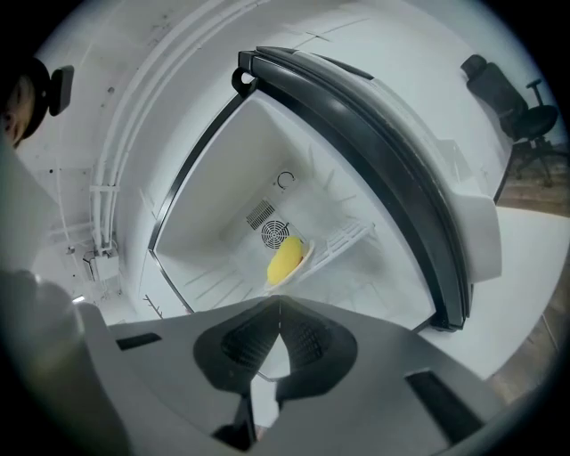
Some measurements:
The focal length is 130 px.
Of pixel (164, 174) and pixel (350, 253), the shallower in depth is pixel (350, 253).
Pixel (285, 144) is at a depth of 24 cm.
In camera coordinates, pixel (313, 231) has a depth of 35 cm.
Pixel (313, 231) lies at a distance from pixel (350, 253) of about 12 cm.
